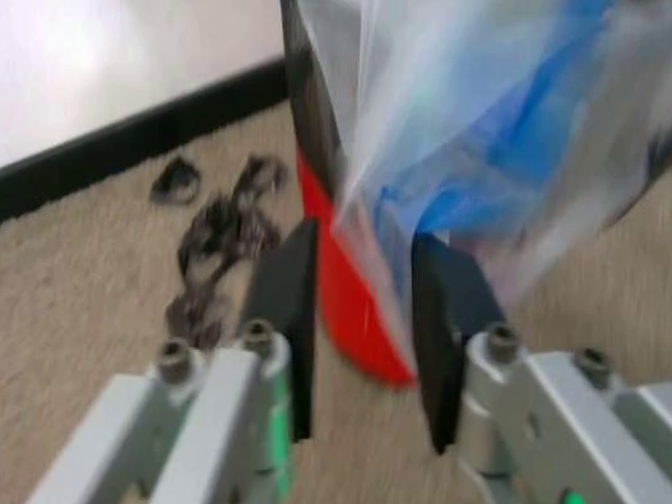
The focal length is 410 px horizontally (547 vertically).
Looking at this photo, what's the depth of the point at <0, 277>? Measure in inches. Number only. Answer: 16.2
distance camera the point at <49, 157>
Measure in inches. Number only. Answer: 17.0
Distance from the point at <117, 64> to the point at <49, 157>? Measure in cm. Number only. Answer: 11.1
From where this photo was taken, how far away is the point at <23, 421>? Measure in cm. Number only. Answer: 33.5
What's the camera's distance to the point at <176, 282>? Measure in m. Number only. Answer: 0.413
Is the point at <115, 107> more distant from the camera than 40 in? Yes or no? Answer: no
